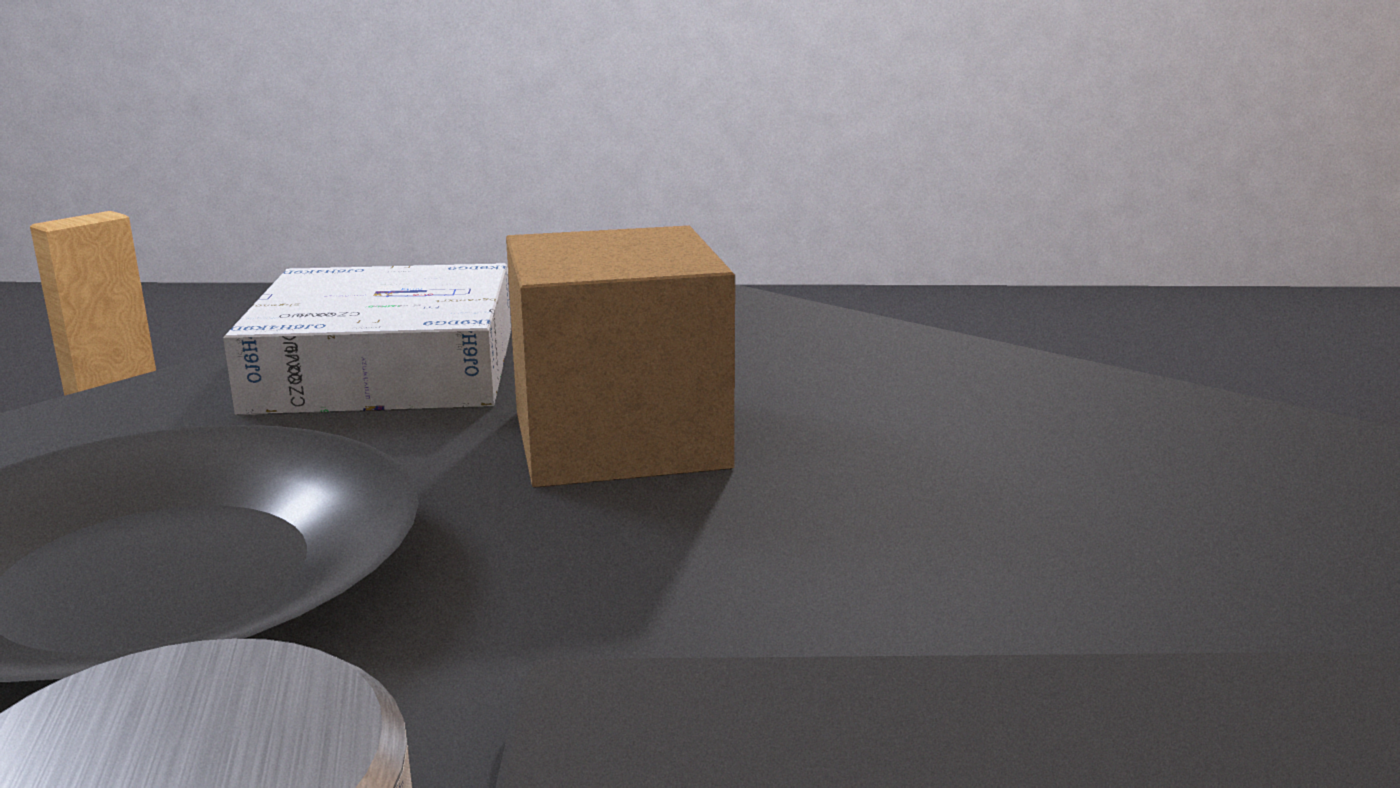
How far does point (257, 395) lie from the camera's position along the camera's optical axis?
18.28 inches

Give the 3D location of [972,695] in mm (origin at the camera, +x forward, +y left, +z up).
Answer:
(274, -62, -68)

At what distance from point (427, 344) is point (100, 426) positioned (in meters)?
0.13

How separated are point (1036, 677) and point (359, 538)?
7.42 inches

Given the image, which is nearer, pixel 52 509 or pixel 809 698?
pixel 809 698

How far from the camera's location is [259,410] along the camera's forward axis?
46.7cm

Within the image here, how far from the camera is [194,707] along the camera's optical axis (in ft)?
0.76

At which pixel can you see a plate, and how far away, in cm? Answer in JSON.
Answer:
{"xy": [185, 539], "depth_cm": 36.3}

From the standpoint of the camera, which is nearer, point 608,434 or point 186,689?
point 186,689

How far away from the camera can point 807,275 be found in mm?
3683

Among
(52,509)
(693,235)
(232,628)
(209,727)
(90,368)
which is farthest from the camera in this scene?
(90,368)

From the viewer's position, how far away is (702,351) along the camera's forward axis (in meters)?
0.40

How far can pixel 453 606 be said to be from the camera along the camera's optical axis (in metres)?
0.33

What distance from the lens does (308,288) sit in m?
0.52

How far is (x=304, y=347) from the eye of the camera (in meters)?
0.46

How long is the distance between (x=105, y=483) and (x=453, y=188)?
3.34m

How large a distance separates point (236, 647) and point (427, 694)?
57mm

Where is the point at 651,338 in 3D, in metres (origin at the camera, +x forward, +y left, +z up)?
(0.395, 0.016, 0.018)
